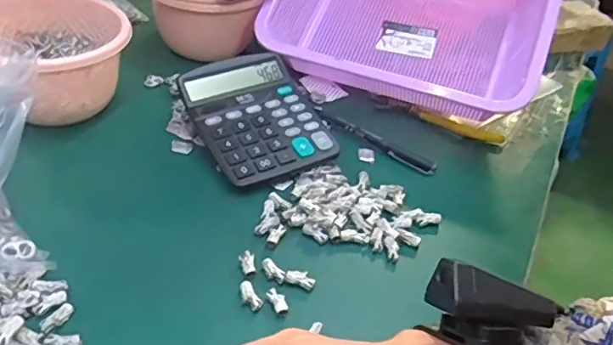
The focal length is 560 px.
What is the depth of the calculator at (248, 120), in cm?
55.7
